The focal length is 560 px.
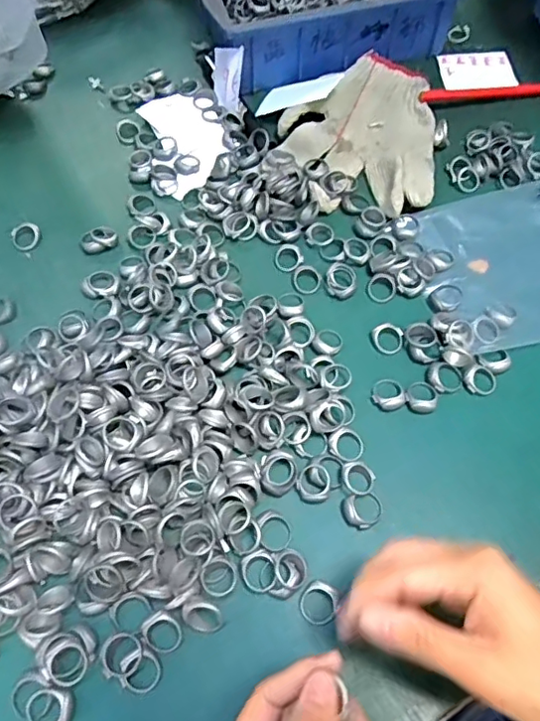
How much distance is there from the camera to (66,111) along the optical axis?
546 millimetres

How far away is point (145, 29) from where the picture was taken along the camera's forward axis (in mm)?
614

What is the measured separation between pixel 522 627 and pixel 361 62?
0.51m

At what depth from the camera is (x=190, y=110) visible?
542mm

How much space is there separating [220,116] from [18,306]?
26.2 centimetres

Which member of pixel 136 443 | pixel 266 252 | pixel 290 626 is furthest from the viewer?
pixel 266 252

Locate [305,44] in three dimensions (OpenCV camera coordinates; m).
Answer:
(0.033, -0.300, 0.536)

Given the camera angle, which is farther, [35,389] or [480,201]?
[480,201]

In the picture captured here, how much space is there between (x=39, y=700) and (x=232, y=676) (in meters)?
0.10

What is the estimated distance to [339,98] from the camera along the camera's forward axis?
0.54 meters

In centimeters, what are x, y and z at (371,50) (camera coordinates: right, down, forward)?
(10.1, -30.7, 55.8)

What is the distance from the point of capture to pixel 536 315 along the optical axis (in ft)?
1.40

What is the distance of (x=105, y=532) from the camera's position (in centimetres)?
33.9

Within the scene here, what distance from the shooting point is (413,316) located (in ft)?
1.40

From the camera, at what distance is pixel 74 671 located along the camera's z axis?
308 mm

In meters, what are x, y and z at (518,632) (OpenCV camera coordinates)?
(0.106, 0.116, 0.241)

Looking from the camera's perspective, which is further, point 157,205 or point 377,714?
point 157,205

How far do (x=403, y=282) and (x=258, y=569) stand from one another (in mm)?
239

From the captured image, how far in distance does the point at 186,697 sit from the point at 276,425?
0.17m

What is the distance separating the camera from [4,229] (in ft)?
1.53

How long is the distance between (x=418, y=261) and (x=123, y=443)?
26.0 centimetres

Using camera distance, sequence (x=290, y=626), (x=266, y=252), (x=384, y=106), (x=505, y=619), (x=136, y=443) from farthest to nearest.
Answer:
(x=384, y=106)
(x=266, y=252)
(x=136, y=443)
(x=290, y=626)
(x=505, y=619)
